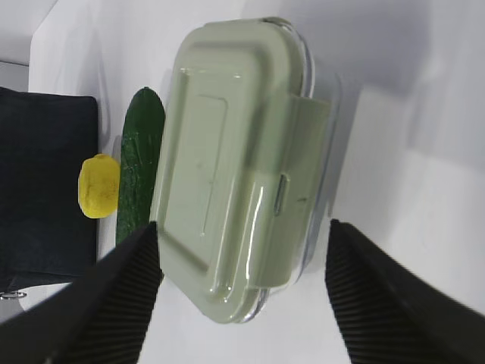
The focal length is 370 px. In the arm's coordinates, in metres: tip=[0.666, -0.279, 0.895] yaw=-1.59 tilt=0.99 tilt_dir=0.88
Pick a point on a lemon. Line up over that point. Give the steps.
Lemon: pixel (100, 170)
Spot straight below the gripper: (371, 235)
Offset right in the picture ~ -0.294 m
Offset up in the picture ~ 0.057 m
Picture right, in the arm's axes = (cos(yaw), sin(yaw)) = (cos(-1.59), sin(-1.59)) = (-0.019, -1.000)
Picture up, in the arm's axes = (-sin(yaw), cos(yaw)) = (1.000, -0.019)
Move = offset right * picture right + offset up * picture up = -0.294 * (-0.019, -1.000) + 0.057 * (1.000, -0.019) = (0.063, 0.293) m
Goal = tip + move = (0.666, -0.279) + (0.063, 0.293) = (0.729, 0.014) m
Length of the move = sqrt(0.063**2 + 0.293**2) = 0.300 m
Lined up before moving (within 0.02 m)? 0.300 >= 0.02, so no
